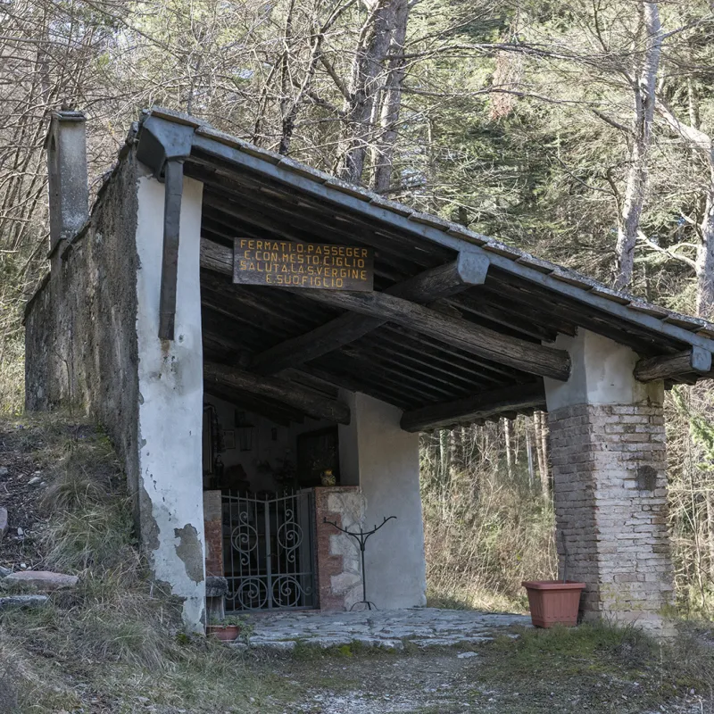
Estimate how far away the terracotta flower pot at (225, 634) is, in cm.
677.7
